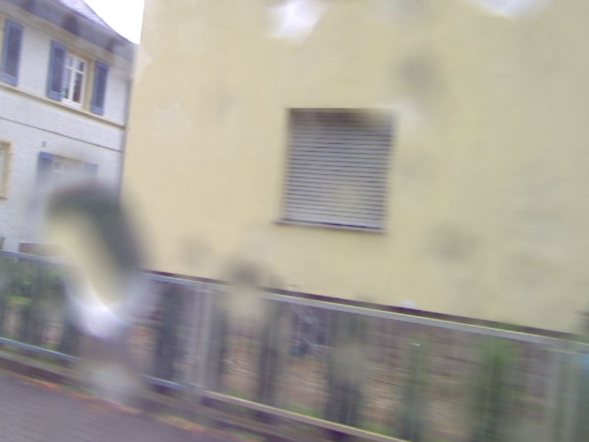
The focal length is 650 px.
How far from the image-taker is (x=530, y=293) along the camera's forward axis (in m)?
7.96

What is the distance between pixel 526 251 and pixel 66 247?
1338cm

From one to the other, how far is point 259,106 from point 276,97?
26 cm

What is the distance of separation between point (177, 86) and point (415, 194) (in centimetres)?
371

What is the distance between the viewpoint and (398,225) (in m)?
8.44

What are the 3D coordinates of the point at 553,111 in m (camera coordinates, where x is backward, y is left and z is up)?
(-8.01, -2.82, 1.17)

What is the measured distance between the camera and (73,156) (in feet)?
58.7

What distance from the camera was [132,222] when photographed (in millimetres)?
9602

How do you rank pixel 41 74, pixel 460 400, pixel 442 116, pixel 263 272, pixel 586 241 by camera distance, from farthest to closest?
pixel 41 74 → pixel 263 272 → pixel 442 116 → pixel 586 241 → pixel 460 400

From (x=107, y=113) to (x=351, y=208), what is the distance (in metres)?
12.5

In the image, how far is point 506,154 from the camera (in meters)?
8.10

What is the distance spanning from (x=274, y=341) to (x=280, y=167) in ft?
14.1

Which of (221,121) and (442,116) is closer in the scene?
(442,116)

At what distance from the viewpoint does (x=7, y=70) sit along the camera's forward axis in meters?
15.1

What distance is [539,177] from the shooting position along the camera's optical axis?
26.2 ft

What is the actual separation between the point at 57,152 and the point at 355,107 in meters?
11.2

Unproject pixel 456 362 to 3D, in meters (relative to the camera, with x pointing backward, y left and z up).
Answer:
(-8.15, -1.85, -1.61)

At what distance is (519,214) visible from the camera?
317 inches

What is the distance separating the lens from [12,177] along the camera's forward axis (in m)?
15.6

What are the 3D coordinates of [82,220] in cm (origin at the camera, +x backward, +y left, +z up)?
(-1852, 625, 4)

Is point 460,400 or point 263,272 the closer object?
point 460,400

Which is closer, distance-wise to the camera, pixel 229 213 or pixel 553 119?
pixel 553 119

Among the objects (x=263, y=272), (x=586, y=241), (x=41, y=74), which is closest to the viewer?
(x=586, y=241)
